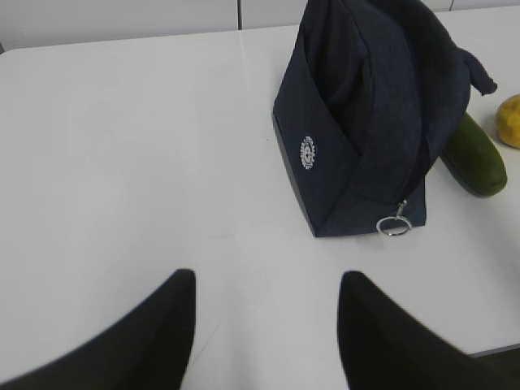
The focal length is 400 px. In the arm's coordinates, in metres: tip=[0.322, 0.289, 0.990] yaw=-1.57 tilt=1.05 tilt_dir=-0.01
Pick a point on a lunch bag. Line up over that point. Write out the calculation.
Lunch bag: at (365, 122)
Going straight down, the gripper lands: below the image
Error right in the image ~ 0.078 m
Error up in the image ~ 0.181 m
Image right, in the arm's axes = (cos(yaw), sin(yaw)) = (cos(-1.57), sin(-1.57)) = (0.001, -1.000)
Image up, in the arm's axes = (-sin(yaw), cos(yaw)) = (1.000, 0.001)
Move = error right * image right + error up * image up = 0.078 * (0.001, -1.000) + 0.181 * (1.000, 0.001) = (0.181, -0.078) m
New position = tip + move = (0.322, 0.289) + (0.181, -0.078) = (0.503, 0.211) m
Length of the move = sqrt(0.181**2 + (-0.078)**2) = 0.197 m
Lined up before moving (within 0.02 m)? 0.197 >= 0.02, so no
